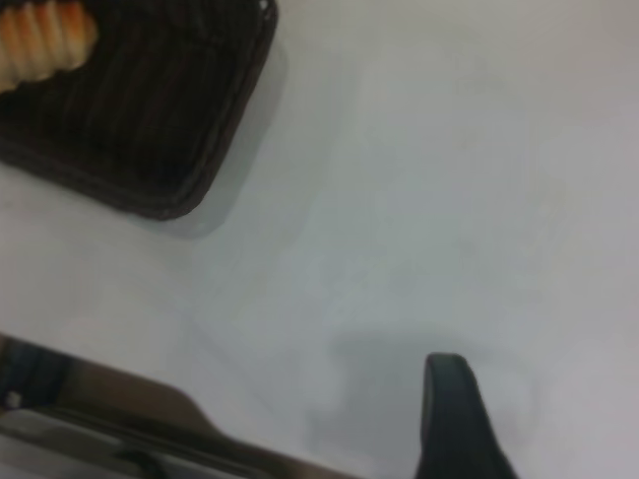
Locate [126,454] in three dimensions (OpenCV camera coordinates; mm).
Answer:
(-300, 334, 964)

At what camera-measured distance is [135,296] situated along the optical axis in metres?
0.52

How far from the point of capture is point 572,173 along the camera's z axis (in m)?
0.54

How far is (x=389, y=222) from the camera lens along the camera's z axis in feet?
1.74

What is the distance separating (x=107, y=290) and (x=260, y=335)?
0.436ft

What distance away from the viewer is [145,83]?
0.53 m

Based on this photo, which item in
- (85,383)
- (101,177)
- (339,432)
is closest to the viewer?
(101,177)

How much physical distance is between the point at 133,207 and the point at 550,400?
362 millimetres

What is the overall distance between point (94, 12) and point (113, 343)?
28.5 cm

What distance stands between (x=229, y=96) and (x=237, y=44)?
0.287 ft

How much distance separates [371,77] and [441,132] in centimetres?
7.9

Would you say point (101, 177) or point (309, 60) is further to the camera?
point (309, 60)

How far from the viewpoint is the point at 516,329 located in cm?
51.8

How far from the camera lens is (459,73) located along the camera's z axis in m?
0.55

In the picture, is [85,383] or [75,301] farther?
[85,383]

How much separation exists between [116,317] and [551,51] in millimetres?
443

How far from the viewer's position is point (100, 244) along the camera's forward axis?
0.52 m

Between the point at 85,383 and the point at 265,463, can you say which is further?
the point at 85,383

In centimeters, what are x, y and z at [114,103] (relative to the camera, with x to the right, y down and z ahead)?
(-17.3, -11.6, 52.6)

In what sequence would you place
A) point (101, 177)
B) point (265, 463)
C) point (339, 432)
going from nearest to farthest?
1. point (101, 177)
2. point (339, 432)
3. point (265, 463)

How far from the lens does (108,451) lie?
0.94m

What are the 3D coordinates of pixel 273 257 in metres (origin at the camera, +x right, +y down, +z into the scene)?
(-0.039, 0.015, 0.523)

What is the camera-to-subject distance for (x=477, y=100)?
0.55m
